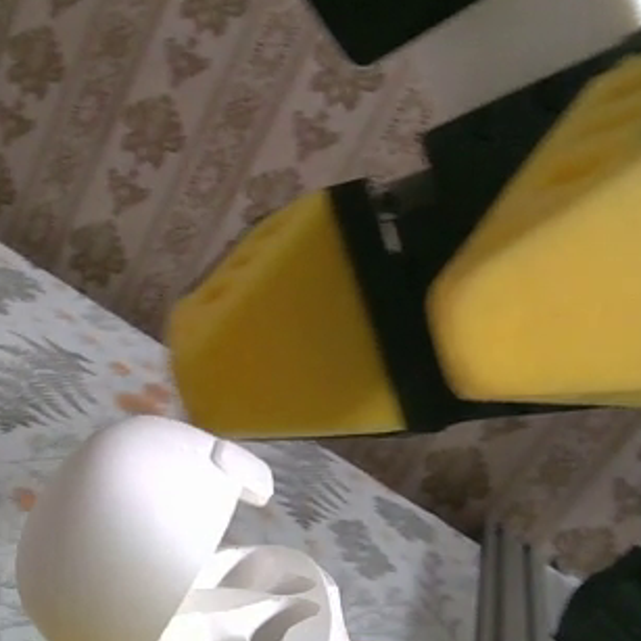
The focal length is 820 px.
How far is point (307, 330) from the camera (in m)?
0.170
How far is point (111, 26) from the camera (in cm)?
77.2
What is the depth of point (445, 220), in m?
0.181
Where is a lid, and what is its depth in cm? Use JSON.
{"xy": [122, 535], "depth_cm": 6.6}
